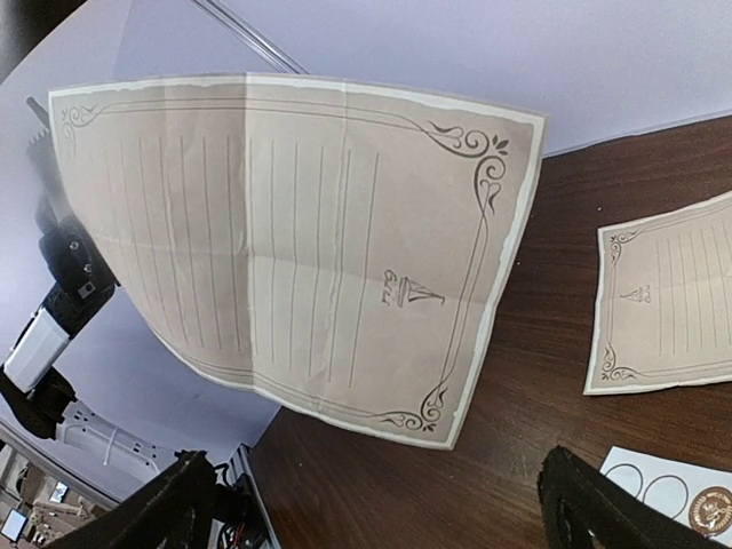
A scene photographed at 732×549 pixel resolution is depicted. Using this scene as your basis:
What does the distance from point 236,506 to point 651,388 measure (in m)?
0.600

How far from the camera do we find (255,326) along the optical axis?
202 mm

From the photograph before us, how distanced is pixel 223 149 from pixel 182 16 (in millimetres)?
820

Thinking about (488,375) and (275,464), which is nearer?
(488,375)

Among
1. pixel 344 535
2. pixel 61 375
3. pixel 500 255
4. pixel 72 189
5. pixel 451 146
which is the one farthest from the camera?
pixel 61 375

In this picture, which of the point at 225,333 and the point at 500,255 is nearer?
the point at 500,255

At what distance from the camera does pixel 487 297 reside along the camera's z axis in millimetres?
166

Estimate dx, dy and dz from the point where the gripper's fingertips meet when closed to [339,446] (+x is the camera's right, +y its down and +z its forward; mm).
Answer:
(-47, 186, 407)

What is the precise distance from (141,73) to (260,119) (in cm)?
75.5

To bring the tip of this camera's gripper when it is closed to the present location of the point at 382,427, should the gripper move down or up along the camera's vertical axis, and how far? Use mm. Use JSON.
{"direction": "down", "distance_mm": 33}

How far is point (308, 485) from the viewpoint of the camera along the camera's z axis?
0.487 metres

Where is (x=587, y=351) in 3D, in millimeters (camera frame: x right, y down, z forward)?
(192, 71, 305)

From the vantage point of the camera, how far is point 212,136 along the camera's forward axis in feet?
0.514

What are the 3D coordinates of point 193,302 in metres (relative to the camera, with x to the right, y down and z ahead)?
(-0.096, 0.016, 0.196)

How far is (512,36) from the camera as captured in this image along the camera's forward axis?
0.441m

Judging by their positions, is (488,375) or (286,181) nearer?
(286,181)

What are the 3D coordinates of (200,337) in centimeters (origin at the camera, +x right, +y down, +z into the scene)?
(-9.8, 3.8, 20.6)

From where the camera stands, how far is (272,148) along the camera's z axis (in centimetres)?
15.6

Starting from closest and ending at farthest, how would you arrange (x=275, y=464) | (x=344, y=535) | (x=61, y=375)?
1. (x=344, y=535)
2. (x=61, y=375)
3. (x=275, y=464)

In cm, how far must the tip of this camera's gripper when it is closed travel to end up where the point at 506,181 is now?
10.6

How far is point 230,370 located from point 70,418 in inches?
17.16

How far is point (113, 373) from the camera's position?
0.638m

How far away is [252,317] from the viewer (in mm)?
199

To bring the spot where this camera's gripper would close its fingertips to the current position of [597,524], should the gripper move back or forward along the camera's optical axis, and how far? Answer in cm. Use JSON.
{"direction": "back", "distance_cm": 3.1}

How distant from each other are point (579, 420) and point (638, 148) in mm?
349

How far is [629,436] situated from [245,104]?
31.8cm

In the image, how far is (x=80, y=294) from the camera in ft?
0.841
